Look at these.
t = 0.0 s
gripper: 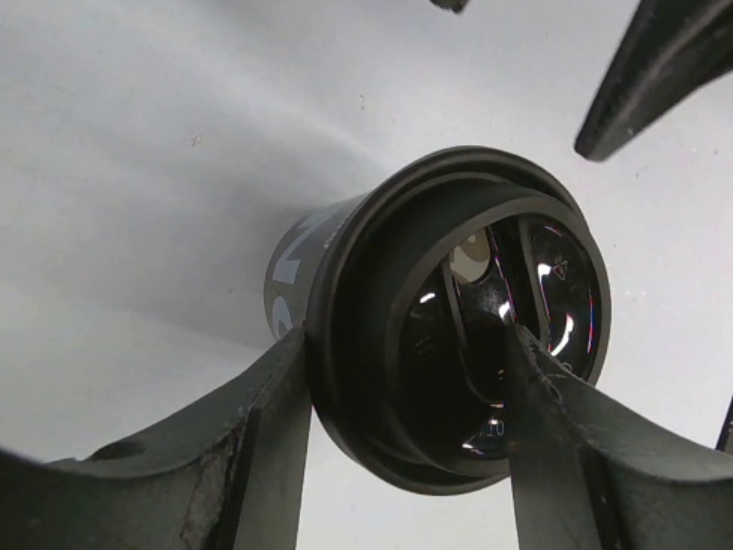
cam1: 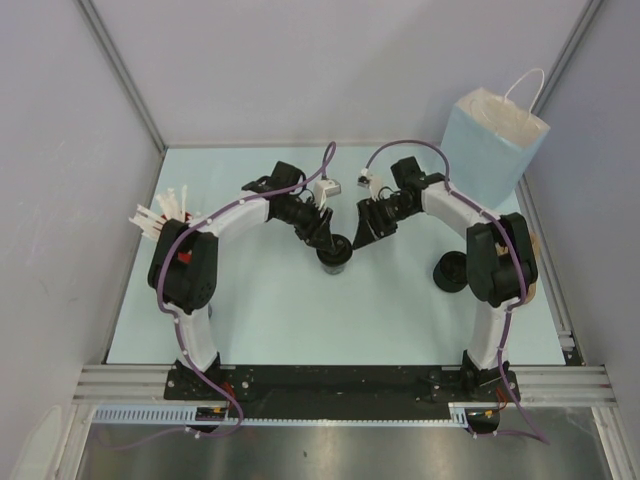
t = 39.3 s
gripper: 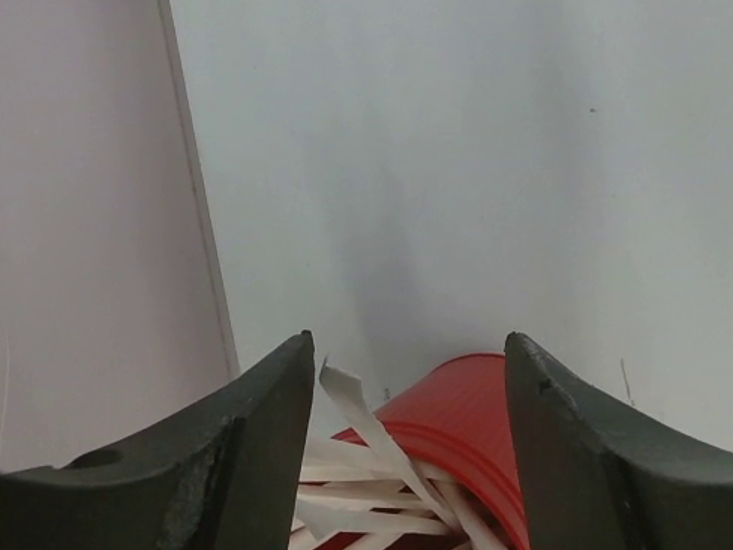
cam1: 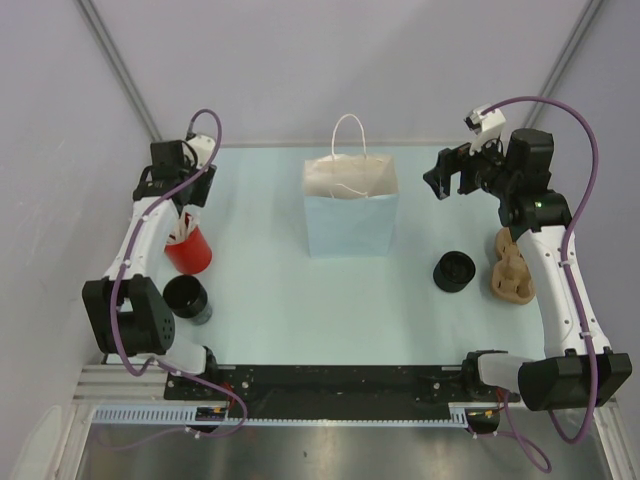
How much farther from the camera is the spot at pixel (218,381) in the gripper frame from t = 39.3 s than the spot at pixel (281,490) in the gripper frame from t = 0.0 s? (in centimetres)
34.0
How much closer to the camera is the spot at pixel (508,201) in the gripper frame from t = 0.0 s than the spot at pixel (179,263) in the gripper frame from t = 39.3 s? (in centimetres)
30.3
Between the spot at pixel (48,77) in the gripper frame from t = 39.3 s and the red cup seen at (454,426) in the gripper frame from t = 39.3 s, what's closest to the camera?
red cup seen at (454,426) in the gripper frame from t = 39.3 s
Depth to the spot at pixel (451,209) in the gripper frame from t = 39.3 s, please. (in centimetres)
33.5
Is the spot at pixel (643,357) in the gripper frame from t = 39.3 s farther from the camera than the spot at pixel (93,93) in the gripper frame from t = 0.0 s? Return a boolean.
true
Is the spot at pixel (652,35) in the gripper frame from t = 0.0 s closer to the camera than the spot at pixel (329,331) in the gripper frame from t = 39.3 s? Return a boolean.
true
